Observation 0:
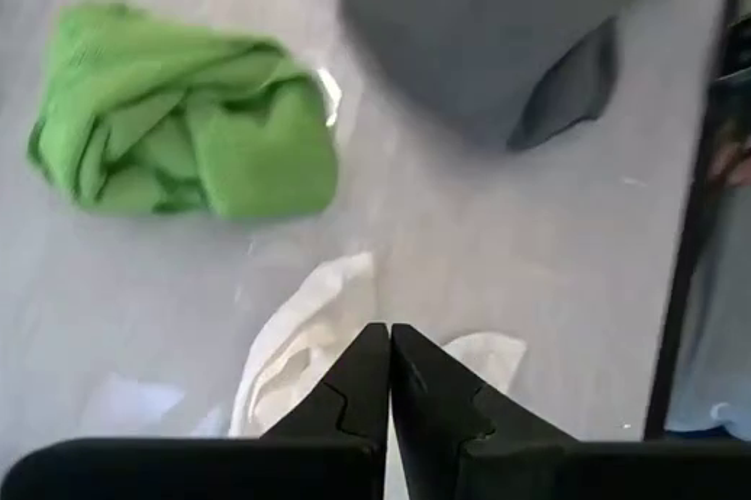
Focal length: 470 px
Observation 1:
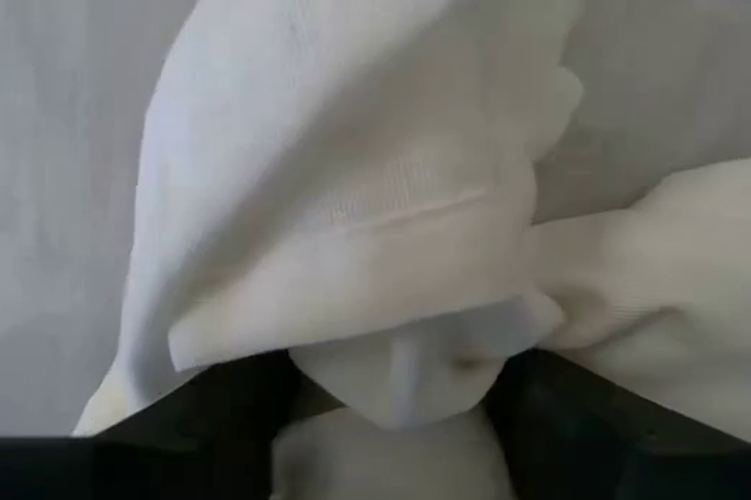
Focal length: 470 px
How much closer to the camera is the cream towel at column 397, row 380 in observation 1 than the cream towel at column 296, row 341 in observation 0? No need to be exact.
22 cm
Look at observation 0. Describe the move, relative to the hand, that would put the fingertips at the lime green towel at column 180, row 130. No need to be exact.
left 10 cm, up 4 cm, forward 15 cm
